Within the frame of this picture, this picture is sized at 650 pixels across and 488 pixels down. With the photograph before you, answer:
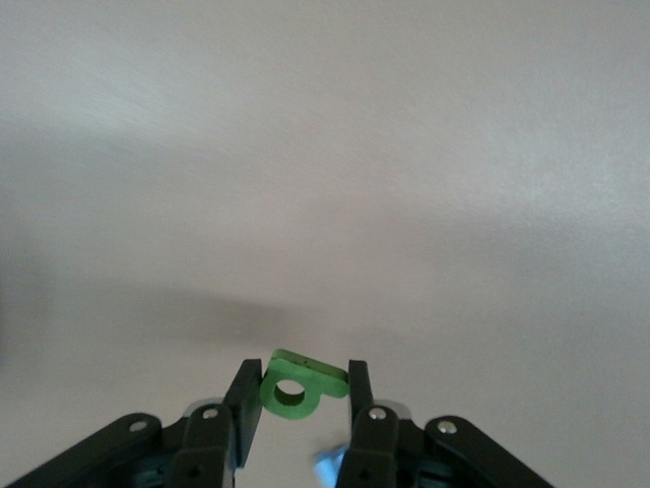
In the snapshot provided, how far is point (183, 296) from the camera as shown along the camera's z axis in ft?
0.690

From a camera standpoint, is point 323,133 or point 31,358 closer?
point 323,133

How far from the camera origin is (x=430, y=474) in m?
0.105

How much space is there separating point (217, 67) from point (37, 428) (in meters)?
0.225

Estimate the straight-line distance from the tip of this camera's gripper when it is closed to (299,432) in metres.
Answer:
0.076

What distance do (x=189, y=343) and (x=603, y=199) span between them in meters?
0.232

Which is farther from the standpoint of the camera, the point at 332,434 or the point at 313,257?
the point at 332,434

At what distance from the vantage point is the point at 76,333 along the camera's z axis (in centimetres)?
21.4

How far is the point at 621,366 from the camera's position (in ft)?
0.719

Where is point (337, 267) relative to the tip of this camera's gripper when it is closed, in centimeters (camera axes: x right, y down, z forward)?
(1.5, -5.2, 4.3)

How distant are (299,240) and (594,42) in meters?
0.172

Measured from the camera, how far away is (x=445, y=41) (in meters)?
0.187

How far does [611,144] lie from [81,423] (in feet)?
1.063

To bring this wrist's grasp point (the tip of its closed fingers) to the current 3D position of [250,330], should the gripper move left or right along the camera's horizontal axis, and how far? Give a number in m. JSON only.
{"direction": "left", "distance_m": 0.032}

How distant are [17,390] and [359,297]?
0.199 m

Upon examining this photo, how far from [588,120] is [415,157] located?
8.7 centimetres

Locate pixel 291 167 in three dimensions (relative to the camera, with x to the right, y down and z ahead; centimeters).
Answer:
(-1.8, -4.1, 19.8)

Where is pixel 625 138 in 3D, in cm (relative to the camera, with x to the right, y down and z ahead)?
(14.9, -5.5, 19.6)

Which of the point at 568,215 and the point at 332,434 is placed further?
the point at 332,434

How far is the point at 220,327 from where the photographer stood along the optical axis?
0.214 m

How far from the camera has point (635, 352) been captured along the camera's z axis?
21.8cm

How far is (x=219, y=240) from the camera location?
205 millimetres

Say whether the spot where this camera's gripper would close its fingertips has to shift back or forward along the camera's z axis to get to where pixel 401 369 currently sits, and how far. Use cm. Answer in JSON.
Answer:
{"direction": "forward", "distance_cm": 5.5}

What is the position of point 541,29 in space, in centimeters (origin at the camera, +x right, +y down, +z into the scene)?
(10.2, -10.4, 18.6)

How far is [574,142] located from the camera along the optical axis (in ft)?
0.642
